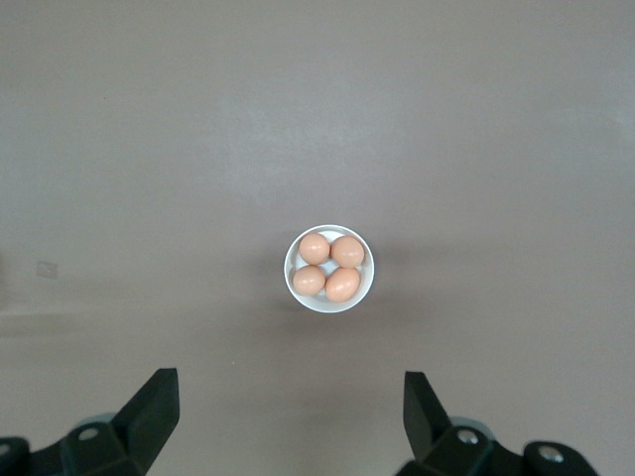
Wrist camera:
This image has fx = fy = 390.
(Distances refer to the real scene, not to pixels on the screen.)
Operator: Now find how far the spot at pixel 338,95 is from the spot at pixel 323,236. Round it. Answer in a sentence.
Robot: The distance of the spot at pixel 323,236 from the spot at pixel 338,95 is about 0.20 m.
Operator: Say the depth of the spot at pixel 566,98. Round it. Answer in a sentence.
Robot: Looking through the camera, the spot at pixel 566,98 is about 0.53 m away.
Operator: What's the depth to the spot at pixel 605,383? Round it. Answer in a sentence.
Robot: The z-distance from the camera to the spot at pixel 605,383 is 0.58 m.
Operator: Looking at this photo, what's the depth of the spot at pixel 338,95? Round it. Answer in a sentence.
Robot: The estimated depth of the spot at pixel 338,95 from the camera is 0.53 m.
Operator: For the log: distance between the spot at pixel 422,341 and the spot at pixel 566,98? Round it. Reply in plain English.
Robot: Straight-line distance, the spot at pixel 422,341 to the spot at pixel 566,98: 0.40 m.
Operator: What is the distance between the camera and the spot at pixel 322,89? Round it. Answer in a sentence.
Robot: The spot at pixel 322,89 lies at roughly 0.53 m from the camera.
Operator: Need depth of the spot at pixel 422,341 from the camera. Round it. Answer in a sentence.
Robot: The camera's distance to the spot at pixel 422,341 comes out to 0.58 m.
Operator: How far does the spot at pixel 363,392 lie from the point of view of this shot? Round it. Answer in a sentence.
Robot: Seen from the camera, the spot at pixel 363,392 lies at a depth of 0.59 m.
